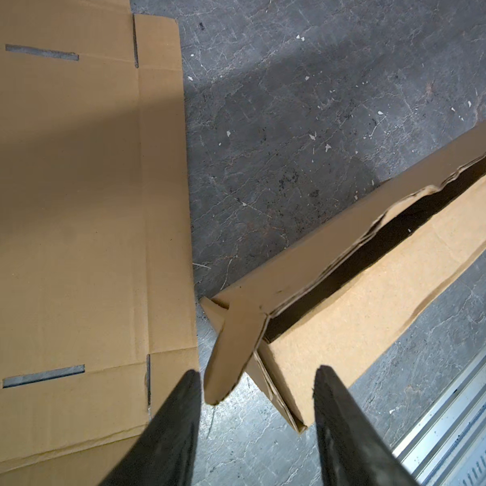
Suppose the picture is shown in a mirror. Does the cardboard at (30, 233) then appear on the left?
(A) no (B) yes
A

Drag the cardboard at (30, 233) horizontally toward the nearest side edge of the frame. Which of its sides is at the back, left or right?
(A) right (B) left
A

